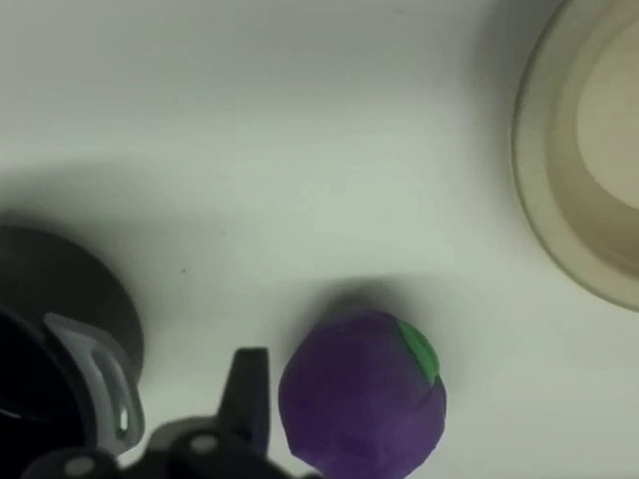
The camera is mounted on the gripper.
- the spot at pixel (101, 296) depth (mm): 310
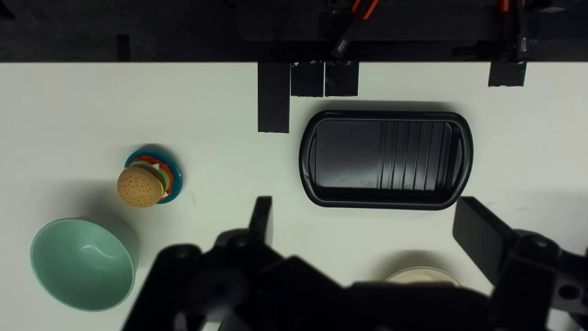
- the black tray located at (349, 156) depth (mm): 536
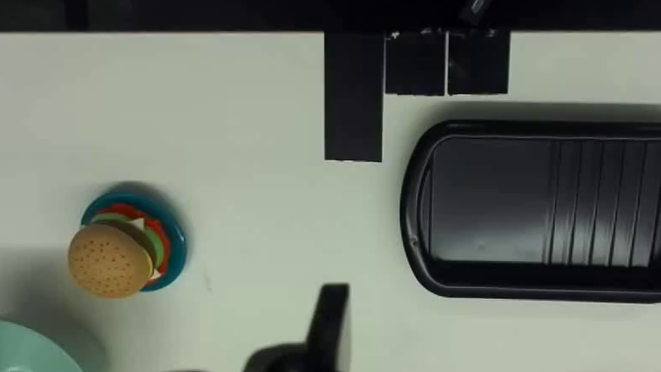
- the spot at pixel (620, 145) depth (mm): 499
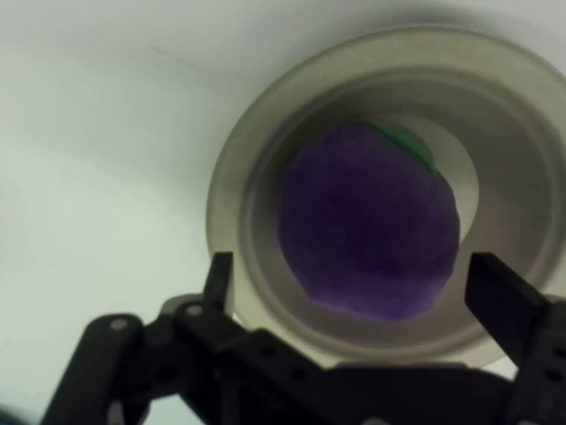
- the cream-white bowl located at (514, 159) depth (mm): 189
